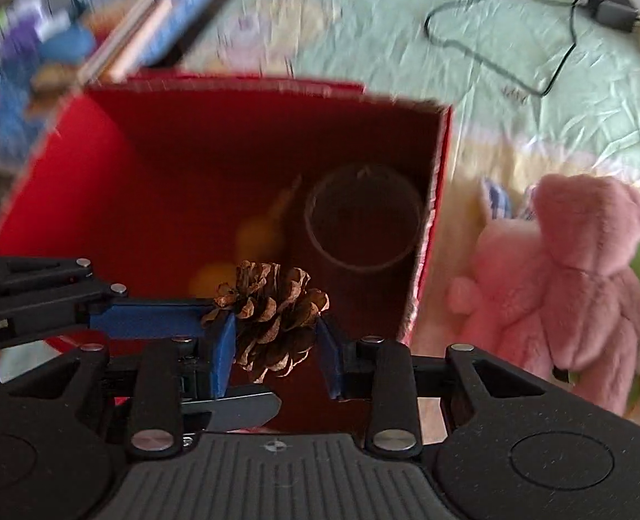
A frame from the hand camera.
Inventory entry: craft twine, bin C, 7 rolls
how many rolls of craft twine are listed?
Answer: The entry lists 7 rolls of craft twine.
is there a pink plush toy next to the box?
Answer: Yes, there's a pink plush toy to the right of the box.
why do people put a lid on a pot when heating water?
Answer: The lid traps heat and steam, so the water boils sooner.
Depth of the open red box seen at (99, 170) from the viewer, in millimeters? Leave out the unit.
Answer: 325
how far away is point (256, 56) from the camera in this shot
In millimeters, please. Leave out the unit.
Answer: 426
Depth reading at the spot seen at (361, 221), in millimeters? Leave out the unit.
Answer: 321
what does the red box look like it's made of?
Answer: It looks like cardboard.
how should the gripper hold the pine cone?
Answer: Grip it gently around the middle so the brittle scales don't snap off.
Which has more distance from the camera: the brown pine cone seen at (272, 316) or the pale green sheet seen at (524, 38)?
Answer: pale green sheet
